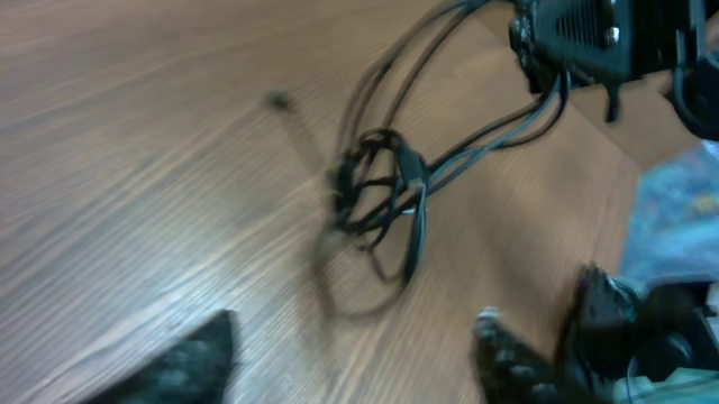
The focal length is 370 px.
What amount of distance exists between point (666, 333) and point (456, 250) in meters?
0.221

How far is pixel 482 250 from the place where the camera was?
1.625 ft

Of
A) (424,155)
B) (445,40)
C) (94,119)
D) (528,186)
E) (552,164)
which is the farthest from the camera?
(445,40)

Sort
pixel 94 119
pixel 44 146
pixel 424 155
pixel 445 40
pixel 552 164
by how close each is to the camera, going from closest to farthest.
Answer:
pixel 44 146 < pixel 94 119 < pixel 424 155 < pixel 552 164 < pixel 445 40

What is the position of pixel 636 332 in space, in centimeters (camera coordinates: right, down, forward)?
(28.3, 13.4, 37.1)

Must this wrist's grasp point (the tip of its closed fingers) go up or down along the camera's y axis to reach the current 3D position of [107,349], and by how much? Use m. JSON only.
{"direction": "down", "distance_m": 0.082}

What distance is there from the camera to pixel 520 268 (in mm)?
508

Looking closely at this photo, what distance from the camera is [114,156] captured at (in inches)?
14.10

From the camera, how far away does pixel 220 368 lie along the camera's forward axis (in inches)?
3.32

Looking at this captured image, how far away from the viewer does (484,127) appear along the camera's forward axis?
638 mm

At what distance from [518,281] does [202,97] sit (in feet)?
1.539

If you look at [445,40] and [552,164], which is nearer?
[552,164]

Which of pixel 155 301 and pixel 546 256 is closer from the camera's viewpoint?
pixel 155 301

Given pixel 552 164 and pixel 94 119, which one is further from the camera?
pixel 552 164

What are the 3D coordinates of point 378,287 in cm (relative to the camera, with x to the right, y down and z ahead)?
(1.9, 9.4, 40.5)

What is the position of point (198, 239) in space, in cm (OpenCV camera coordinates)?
(-15.7, 3.6, 35.2)

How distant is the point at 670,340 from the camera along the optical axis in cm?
33.9

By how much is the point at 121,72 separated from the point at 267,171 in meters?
0.196

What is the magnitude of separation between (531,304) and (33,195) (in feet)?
1.834

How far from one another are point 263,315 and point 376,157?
0.255m

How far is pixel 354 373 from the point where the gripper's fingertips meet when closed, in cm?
28.7

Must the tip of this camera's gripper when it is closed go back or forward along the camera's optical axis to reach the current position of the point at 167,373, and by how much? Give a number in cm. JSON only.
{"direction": "back", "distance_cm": 3.3}

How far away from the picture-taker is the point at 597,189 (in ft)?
2.258

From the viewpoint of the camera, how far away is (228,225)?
0.371 m

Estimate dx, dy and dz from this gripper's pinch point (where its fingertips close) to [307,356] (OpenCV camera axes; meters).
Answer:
(-0.049, 0.110, 0.246)

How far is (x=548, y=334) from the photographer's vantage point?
18.52 inches
